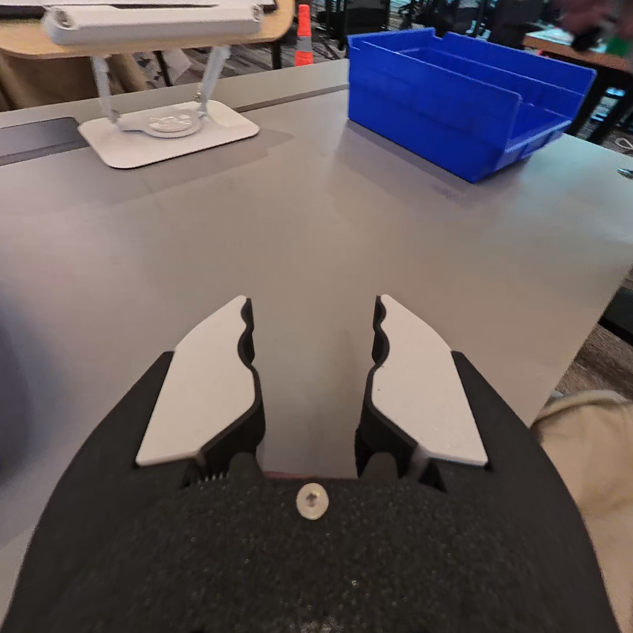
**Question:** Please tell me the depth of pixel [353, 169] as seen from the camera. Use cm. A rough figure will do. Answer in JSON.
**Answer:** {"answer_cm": 38}

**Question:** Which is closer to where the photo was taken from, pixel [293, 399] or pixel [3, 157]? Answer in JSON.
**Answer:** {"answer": "pixel [293, 399]"}

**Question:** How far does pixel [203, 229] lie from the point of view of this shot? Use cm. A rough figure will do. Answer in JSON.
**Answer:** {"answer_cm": 28}

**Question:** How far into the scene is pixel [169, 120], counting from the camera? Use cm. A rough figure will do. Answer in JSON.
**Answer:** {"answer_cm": 40}

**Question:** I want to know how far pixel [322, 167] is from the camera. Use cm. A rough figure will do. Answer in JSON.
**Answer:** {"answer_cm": 37}

